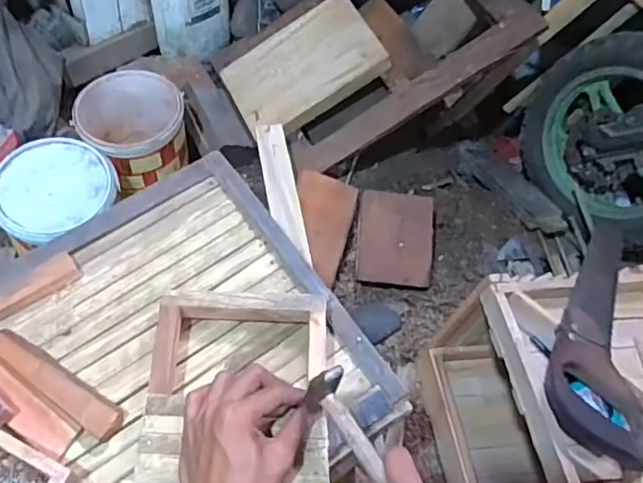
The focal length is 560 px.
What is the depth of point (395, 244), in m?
0.95
